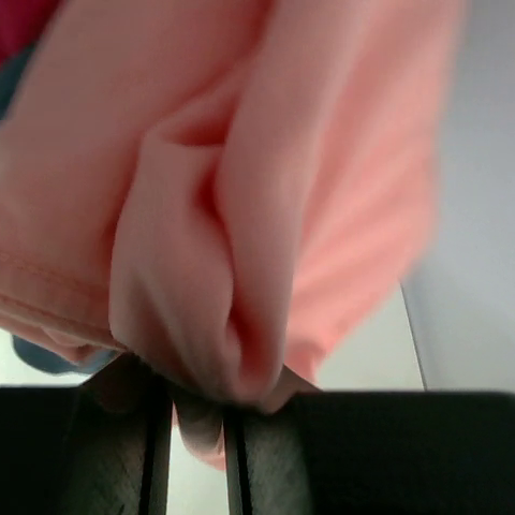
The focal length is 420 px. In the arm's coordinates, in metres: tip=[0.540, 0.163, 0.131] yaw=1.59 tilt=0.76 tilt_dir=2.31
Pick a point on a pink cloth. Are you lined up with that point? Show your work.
Pink cloth: pixel (204, 195)
Going straight down, the gripper lands at: (76, 224)
Gap right in the picture: about -0.024 m (measured parallel to the ground, though from here the point appears right of the landing spot)
Gap up in the picture: about 0.054 m
Picture right, in the arm's axes = (cos(yaw), sin(yaw)) = (cos(1.59), sin(1.59)) = (-0.019, 1.000)
Picture up, in the arm's axes = (-sin(yaw), cos(yaw)) = (-1.000, -0.019)
Move = gap right * picture right + gap up * picture up = -0.024 * (-0.019, 1.000) + 0.054 * (-1.000, -0.019) = (-0.054, -0.025) m
Target = tip + move = (0.540, 0.163) + (-0.054, -0.025) = (0.486, 0.138) m
Distance to move = sqrt((-0.054)^2 + (-0.025)^2) = 0.060 m
Lined up (within 0.02 m)? 0.060 >= 0.02, so no
